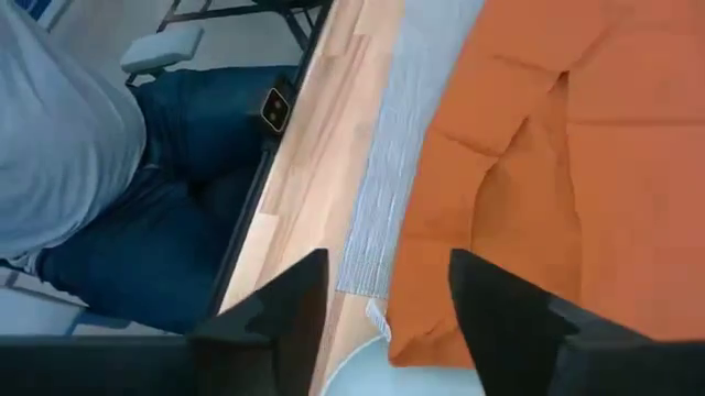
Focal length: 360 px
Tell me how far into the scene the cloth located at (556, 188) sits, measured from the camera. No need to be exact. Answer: About 32 centimeters from the camera.
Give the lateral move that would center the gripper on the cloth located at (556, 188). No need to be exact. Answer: Approximately 17 centimeters to the right.
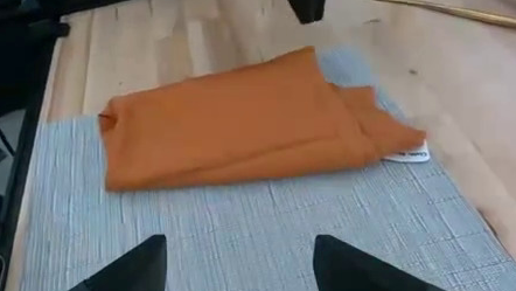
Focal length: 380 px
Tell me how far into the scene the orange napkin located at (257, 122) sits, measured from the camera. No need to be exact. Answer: About 35 centimeters from the camera.
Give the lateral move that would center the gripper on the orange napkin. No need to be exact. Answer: Approximately 4 centimeters to the right.
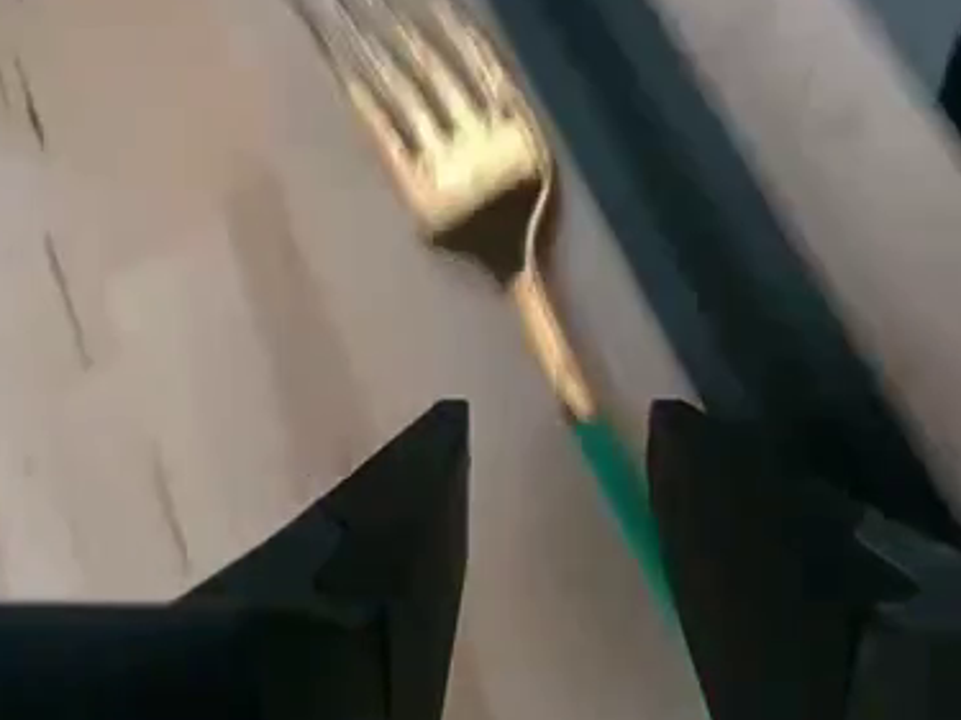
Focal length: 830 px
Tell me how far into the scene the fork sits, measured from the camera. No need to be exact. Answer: About 14 centimeters from the camera.
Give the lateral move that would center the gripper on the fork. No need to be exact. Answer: Approximately 2 centimeters to the left.
